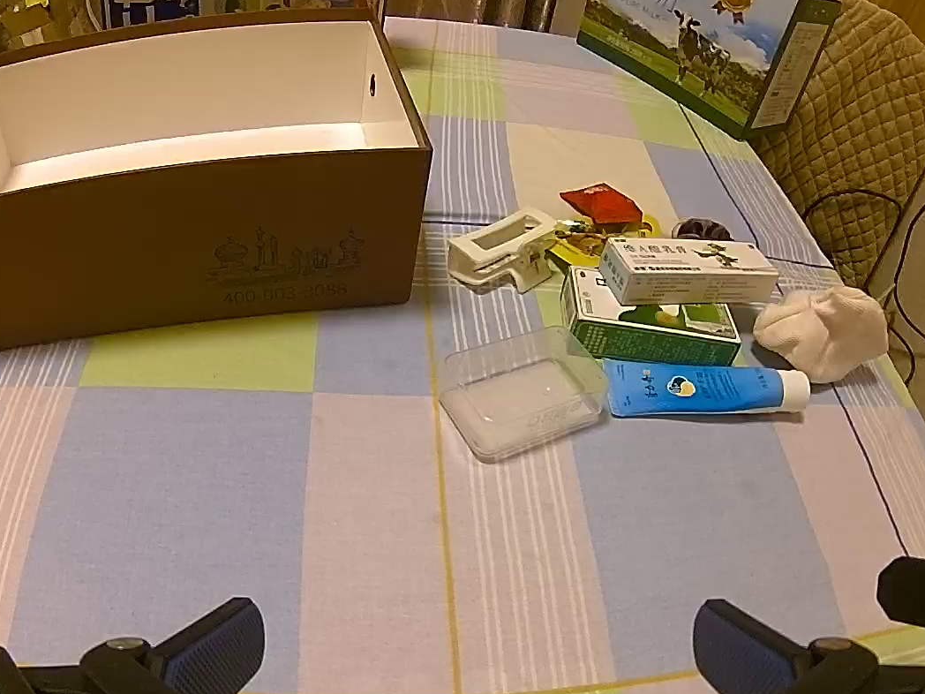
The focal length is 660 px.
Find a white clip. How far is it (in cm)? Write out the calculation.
Pixel: (507, 249)
Endpoints: (448, 250), (545, 250)
Apparent size = 545 - 448 = 97 px
Real size ~ 6.7 cm
Distance from the camera = focal length * real size / apparent size = 660 * 6.7 / 97 = 45.6 cm
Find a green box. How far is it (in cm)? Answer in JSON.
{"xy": [698, 332], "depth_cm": 40.4}
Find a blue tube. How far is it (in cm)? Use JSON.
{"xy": [639, 388], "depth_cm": 40.2}
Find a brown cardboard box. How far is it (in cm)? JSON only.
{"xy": [222, 165], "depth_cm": 29.7}
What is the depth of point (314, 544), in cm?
31.1
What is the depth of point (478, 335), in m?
0.41
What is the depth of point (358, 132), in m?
0.53
